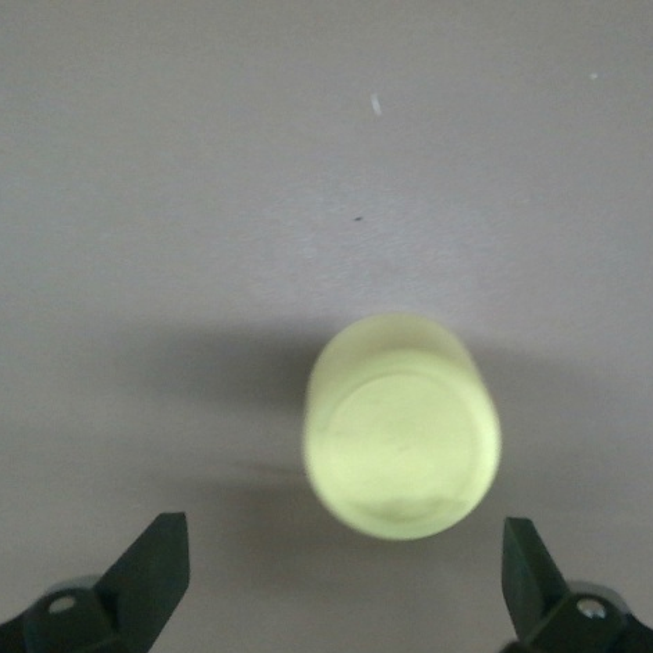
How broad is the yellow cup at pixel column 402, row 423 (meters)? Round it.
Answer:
It measures about 0.06 meters.
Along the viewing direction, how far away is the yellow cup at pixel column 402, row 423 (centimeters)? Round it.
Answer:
15 centimeters, roughly.
